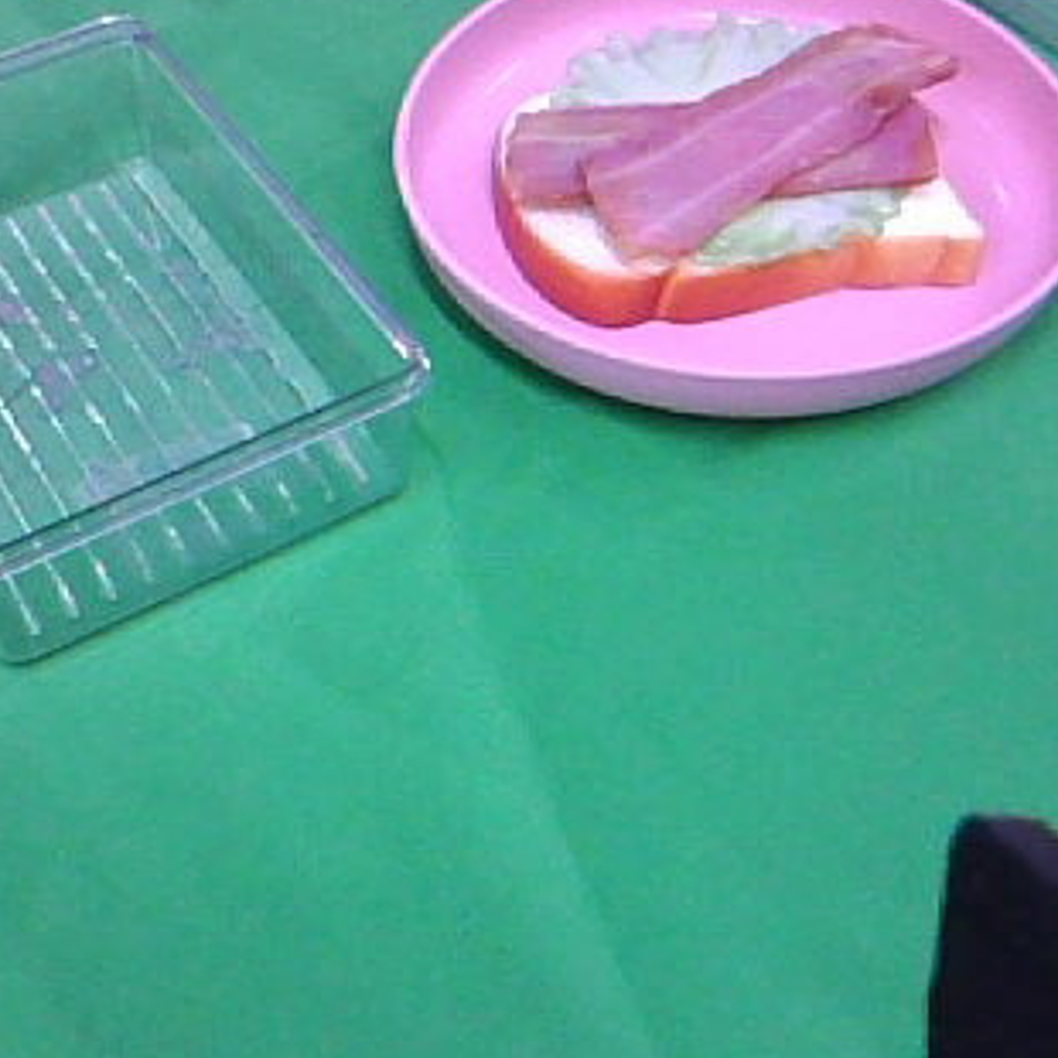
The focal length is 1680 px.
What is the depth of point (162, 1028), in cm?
37.1
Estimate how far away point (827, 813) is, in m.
0.400
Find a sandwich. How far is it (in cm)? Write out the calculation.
Location: (718, 168)
Edges: (495, 199), (937, 136)
Span in pixels = √((937 − 495)² + (199 − 136)²) = 446 px
Real span ≈ 13.5 cm
Depth = focal length × real span / span in pixels = 1680 × 13.5 / 446 = 50.9 cm
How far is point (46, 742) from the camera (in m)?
0.420
